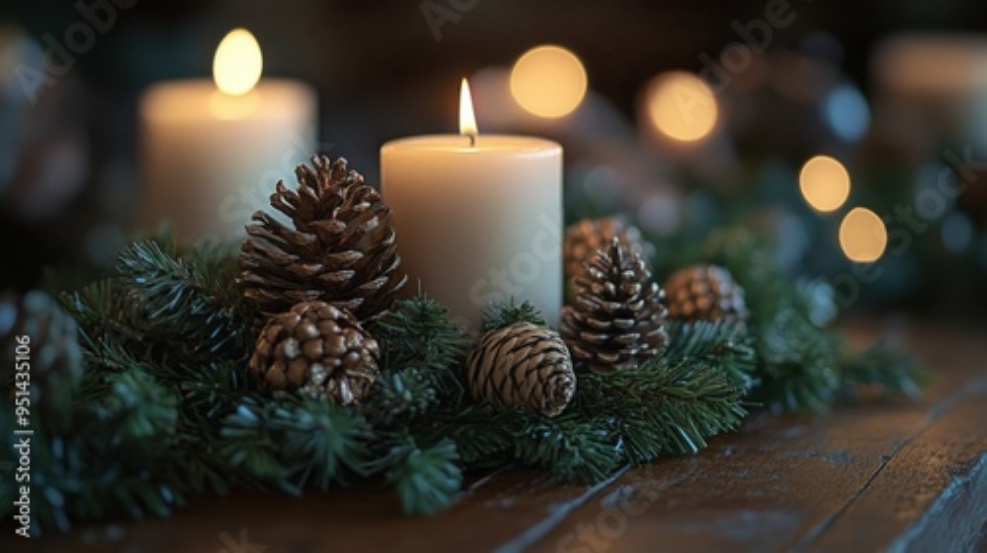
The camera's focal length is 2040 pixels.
Q1. Tell me the width of the lit white pillar candle at (478,216) in the real world.
A1. 7.6cm.

Q2. How much is the width of the large pine cone at (324,245)?
A2. 6.2cm.

Q3. The lit white pillar candle at (478,216) is how far from the camera?
A3. 83.3cm.

Q4. From the camera, how far is the large pine cone at (324,245)?
A4. 81.2cm.

